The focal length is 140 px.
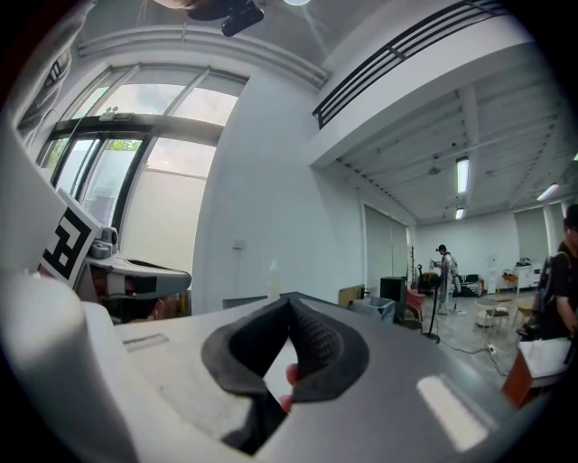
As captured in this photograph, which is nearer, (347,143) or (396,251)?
(347,143)

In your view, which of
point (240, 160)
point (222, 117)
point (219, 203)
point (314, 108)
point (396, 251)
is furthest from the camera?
point (396, 251)

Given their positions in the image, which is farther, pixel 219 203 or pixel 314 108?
pixel 314 108

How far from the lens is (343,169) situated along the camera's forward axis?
202.1 centimetres

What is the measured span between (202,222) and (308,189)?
1.25 meters

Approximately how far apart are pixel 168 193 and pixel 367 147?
2.54 metres

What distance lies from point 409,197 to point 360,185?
1808 mm

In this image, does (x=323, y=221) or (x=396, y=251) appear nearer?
(x=323, y=221)

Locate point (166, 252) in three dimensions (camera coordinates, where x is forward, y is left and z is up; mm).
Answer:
(1103, 1256, -207)

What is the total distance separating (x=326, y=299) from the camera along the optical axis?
160.1cm

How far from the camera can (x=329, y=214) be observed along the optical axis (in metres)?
1.80

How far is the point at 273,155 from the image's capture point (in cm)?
148.5

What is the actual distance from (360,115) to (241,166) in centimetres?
131.9

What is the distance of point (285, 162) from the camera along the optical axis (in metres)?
1.56

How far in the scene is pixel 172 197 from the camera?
1.19 metres

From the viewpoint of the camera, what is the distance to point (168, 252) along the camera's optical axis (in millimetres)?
1113

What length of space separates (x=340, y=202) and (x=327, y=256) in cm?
86.8

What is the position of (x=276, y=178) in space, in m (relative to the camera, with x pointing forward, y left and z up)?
(1.466, 0.150, 0.602)

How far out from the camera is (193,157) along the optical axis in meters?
1.34

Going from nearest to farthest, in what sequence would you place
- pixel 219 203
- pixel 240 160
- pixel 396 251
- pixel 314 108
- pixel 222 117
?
pixel 219 203 → pixel 240 160 → pixel 222 117 → pixel 314 108 → pixel 396 251

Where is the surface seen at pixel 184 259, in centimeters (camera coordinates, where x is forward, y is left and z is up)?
(118.6, 108.2, -28.3)

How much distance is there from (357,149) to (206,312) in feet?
8.48

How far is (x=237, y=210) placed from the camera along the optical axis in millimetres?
1220
